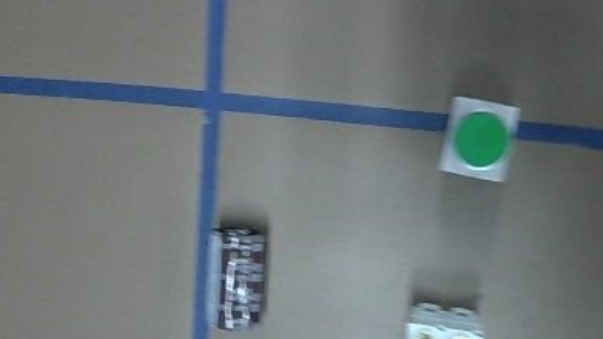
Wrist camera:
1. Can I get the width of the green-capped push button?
2.5 centimeters
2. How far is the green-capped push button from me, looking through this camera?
34.6 centimeters
